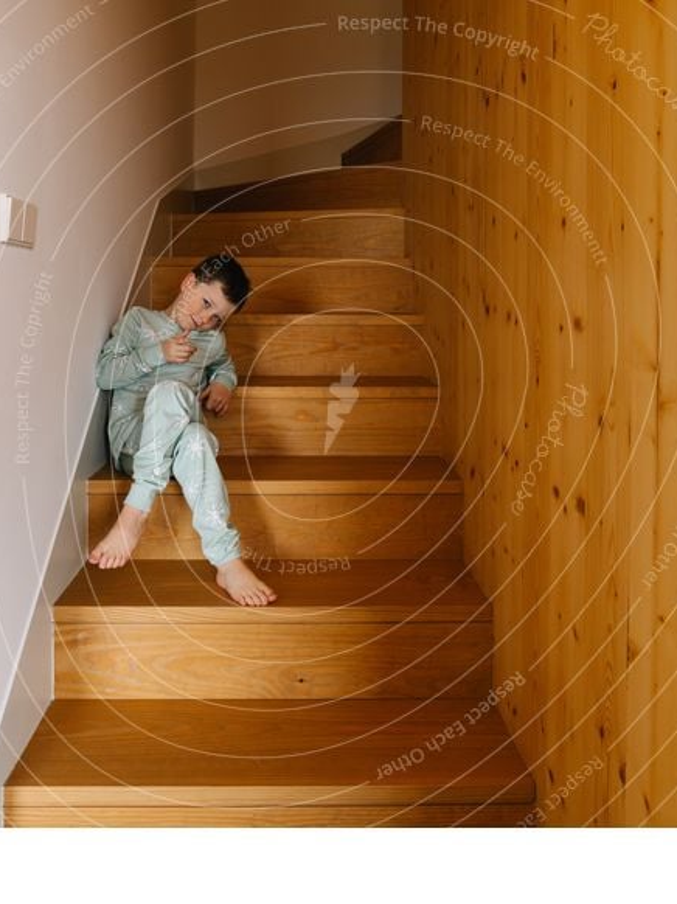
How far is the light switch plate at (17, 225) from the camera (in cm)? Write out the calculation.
Edge pixels: (17, 197), (17, 247)
Real size ≈ 6.9 cm
Size in pixels = 247 − 197 = 50 px
Focal length ≈ 960 px
Distance = focal length × real size ÷ size in pixels = 960 × 6.9 ÷ 50 = 132.5 cm
